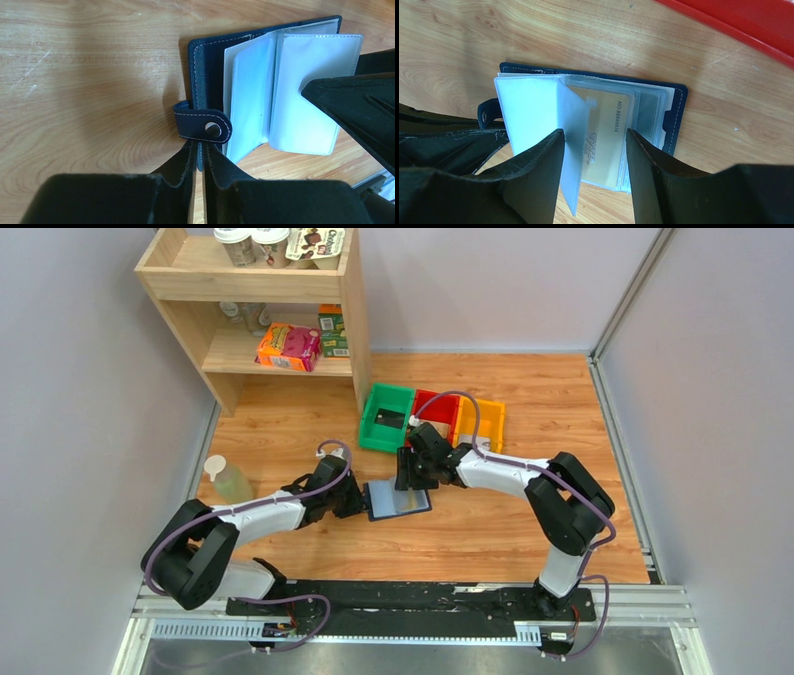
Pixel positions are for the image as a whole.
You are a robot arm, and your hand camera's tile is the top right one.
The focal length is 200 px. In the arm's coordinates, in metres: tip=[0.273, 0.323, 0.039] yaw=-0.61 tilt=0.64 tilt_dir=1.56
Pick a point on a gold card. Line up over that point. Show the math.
Gold card: at (606, 117)
Where the gripper would land: (586, 135)
Gap right in the image ≈ 0.012 m
Gap up in the image ≈ 0.014 m
Image right, in the arm's axes = (cos(yaw), sin(yaw)) = (cos(-0.61), sin(-0.61)) = (0.820, -0.573)
Image up, in the arm's axes = (-sin(yaw), cos(yaw)) = (0.573, 0.820)
Move = gap right · image right + gap up · image up = 0.012 · (0.820, -0.573) + 0.014 · (0.573, 0.820) = (0.018, 0.005) m
Target = tip + move = (0.273, 0.323) + (0.018, 0.005) = (0.291, 0.328) m
Length of the move = √(0.018² + 0.005²) = 0.019 m
Lined up to begin with (within 0.02 m)? 0.019 < 0.02, so yes
